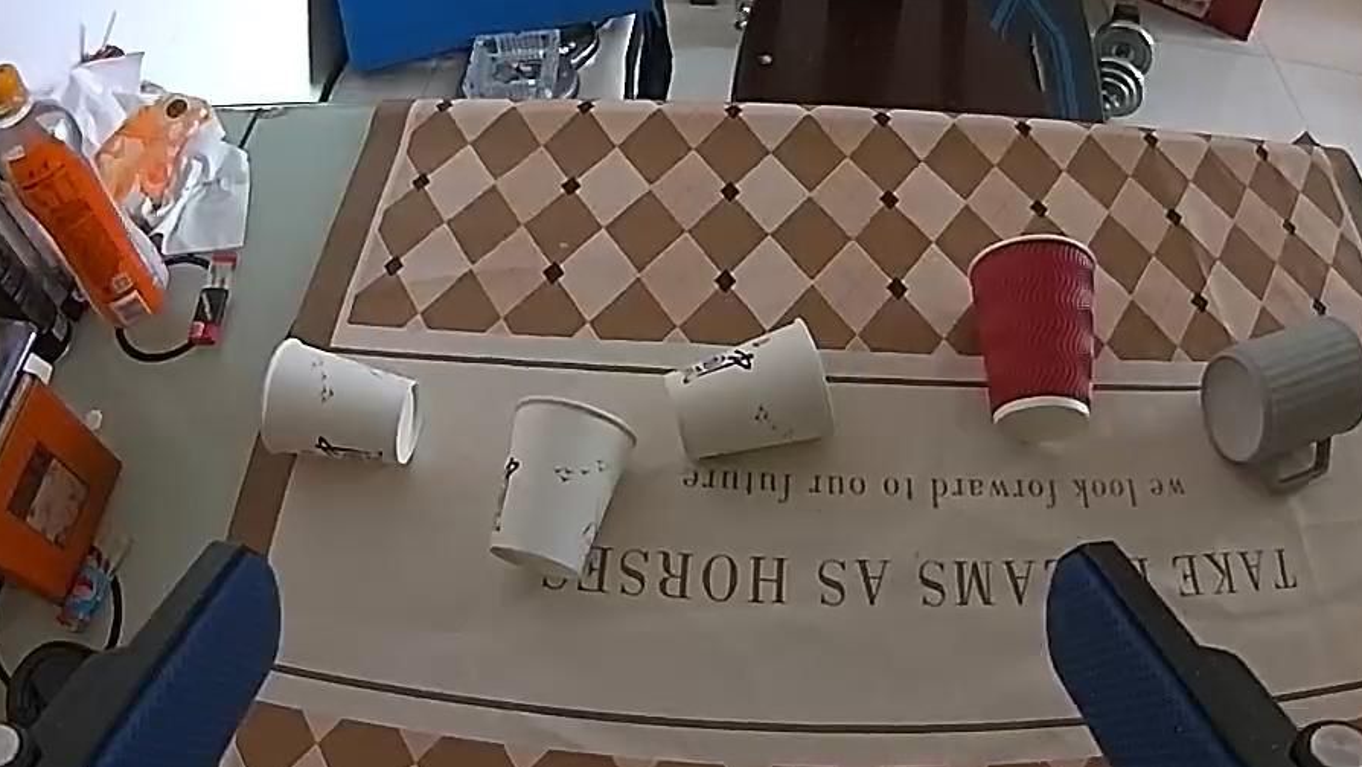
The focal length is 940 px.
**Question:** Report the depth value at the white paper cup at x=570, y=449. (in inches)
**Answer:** Roughly 20.4 inches from the viewpoint.

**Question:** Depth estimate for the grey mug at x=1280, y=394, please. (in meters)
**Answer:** 0.500 meters.

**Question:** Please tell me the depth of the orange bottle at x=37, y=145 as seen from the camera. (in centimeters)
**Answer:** Roughly 51.6 centimeters.

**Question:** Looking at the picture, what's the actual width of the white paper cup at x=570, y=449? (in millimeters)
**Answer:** I'd put it at 62 millimeters.

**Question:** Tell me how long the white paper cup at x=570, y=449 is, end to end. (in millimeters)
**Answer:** Around 95 millimeters long.

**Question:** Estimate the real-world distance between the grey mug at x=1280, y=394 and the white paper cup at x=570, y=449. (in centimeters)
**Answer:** Looks like 44.7 centimeters.

